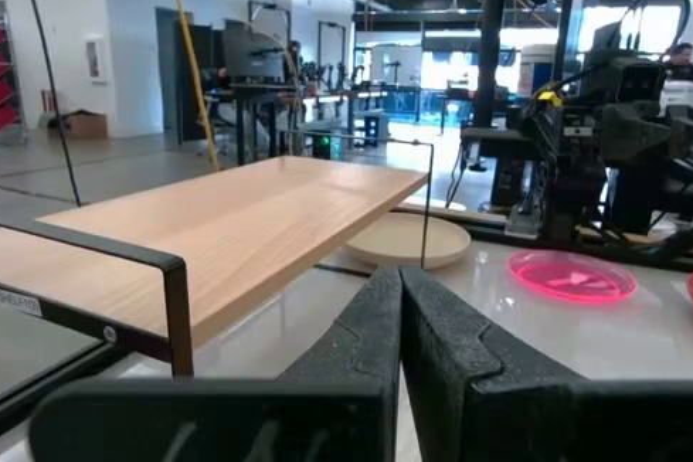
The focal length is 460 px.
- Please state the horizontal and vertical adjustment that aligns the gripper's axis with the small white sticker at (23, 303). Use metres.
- left by 0.169 m; down by 0.060 m
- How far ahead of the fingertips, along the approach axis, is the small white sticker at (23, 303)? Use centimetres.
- ~9.1 cm
